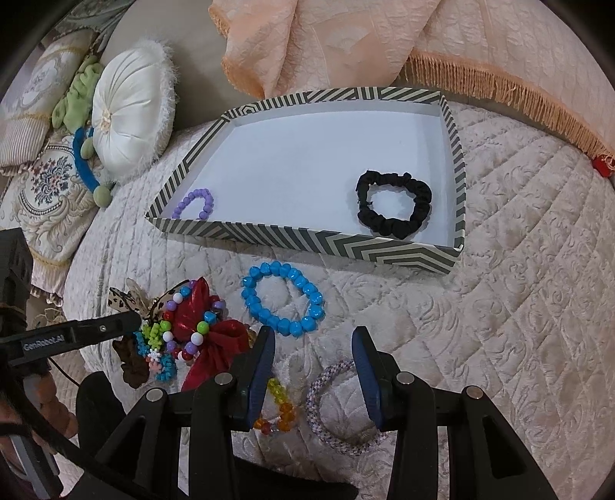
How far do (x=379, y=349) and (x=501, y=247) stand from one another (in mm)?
125

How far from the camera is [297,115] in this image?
0.955 ft

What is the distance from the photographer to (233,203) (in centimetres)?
24.2

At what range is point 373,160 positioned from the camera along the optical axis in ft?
0.685

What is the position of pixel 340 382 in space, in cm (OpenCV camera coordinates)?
(2.0, 6.9, 13.8)

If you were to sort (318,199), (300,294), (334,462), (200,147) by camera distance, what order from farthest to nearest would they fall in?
(200,147) > (318,199) > (300,294) > (334,462)

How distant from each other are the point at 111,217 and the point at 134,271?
0.916ft

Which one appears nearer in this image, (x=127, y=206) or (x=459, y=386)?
(x=459, y=386)

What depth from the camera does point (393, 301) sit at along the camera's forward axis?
6.02 inches

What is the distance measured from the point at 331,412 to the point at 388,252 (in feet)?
0.353

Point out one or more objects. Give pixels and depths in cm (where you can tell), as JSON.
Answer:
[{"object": "orange-yellow bead bracelet", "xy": [277, 408]}, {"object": "black scrunchie", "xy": [394, 208], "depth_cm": 17.8}, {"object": "peach fringed throw", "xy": [346, 42]}, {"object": "blue bead bracelet", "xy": [283, 304]}, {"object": "pink woven bangle", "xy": [338, 408]}, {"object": "round white cushion", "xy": [131, 112]}]

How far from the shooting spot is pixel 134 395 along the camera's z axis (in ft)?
0.580

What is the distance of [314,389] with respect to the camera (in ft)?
0.443

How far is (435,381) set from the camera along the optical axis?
0.121 m

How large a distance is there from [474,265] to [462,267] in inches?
0.42

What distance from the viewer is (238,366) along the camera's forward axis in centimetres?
8.1

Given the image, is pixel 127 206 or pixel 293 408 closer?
pixel 293 408

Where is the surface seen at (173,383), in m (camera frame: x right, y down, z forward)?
(-0.121, 0.098, 0.170)
